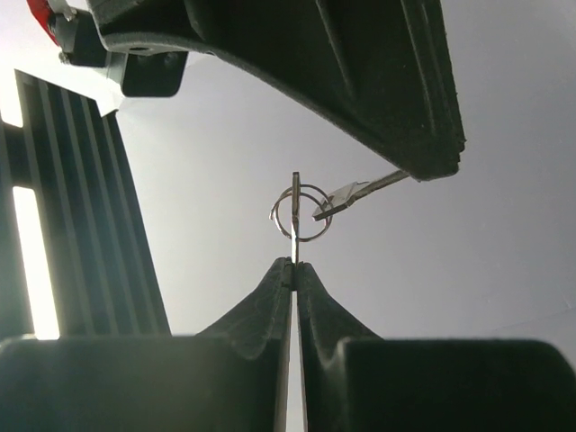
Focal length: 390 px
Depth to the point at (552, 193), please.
62.0 cm.

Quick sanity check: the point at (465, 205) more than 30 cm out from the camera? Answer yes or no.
Yes.

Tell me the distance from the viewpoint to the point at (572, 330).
58.4 cm.

